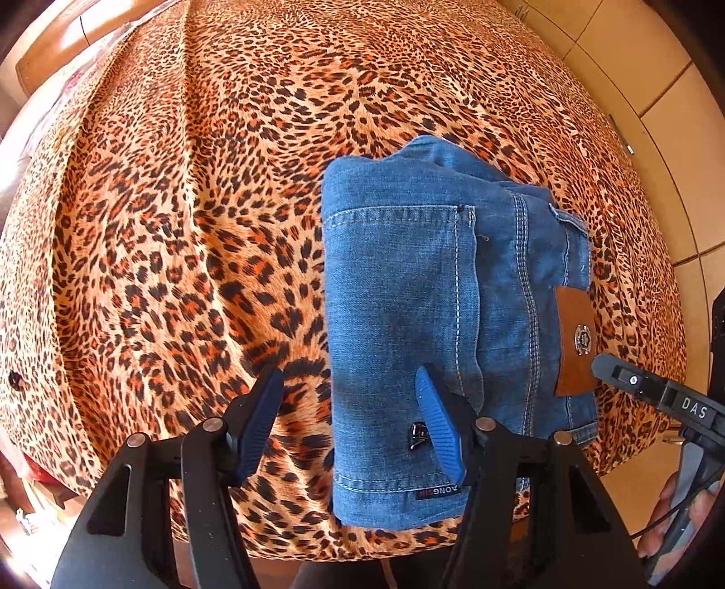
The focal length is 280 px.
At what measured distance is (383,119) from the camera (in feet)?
0.702

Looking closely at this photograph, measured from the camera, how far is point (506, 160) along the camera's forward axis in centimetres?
21.6

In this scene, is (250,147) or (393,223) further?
(250,147)

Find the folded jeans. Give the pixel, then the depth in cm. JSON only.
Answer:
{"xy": [453, 326], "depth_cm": 13.7}

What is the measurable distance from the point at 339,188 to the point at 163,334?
0.153 m

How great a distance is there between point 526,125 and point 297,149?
26.5 centimetres

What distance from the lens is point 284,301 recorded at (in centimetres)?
17.9

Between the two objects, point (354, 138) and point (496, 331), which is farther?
point (354, 138)

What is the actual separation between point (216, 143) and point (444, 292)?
226mm

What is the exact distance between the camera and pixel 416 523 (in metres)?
0.119

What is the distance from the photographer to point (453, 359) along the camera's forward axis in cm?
13.4

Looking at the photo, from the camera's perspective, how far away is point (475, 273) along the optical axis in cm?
14.2

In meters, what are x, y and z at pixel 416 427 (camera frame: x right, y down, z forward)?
(0.032, 0.064, 0.128)

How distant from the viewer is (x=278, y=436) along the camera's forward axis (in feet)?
0.521

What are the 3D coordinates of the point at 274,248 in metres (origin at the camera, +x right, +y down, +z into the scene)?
(-0.053, -0.036, 0.185)

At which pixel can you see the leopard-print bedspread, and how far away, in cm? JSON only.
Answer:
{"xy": [181, 227], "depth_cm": 18.3}

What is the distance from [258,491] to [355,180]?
0.207 metres

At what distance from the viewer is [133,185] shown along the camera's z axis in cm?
18.6
